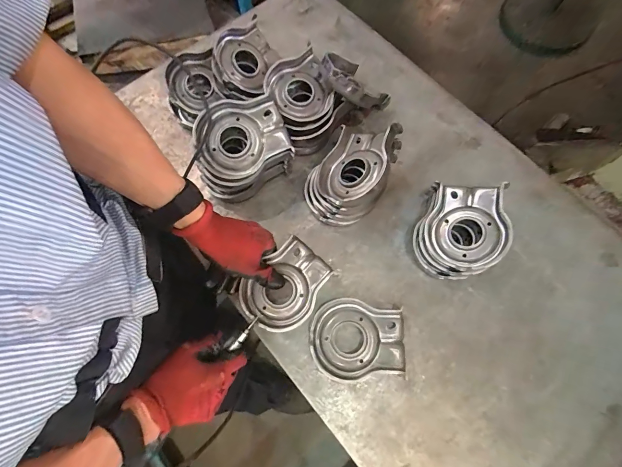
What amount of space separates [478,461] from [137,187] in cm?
50.2

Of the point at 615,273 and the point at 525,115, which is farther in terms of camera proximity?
the point at 525,115

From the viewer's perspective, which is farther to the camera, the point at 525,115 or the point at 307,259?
the point at 525,115

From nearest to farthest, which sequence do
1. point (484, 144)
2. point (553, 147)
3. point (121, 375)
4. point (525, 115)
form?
point (121, 375), point (484, 144), point (553, 147), point (525, 115)

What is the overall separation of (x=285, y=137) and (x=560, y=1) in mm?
2270

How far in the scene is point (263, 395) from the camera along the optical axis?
96.3 cm

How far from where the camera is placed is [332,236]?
49.6 centimetres

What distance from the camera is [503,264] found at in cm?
47.4

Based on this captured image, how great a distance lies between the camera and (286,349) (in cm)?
44.7

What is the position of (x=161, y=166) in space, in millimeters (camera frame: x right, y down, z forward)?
(-147, -65, 323)

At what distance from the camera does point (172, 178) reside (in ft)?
1.084

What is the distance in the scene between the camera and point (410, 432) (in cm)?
41.4

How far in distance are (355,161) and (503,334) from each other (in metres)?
0.316

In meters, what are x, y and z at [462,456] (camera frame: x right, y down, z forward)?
(0.188, 0.275, 0.406)

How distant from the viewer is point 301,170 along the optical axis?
1.760 ft

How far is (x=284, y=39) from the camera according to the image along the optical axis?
0.691 meters

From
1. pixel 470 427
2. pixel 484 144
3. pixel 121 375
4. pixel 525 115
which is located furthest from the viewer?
pixel 525 115

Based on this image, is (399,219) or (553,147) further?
(553,147)

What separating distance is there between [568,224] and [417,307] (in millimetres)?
264

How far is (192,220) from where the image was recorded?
357mm

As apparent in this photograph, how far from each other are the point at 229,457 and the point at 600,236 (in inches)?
45.20

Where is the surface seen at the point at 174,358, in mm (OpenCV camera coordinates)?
(-163, 149, 395)

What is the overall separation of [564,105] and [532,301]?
143.8 centimetres
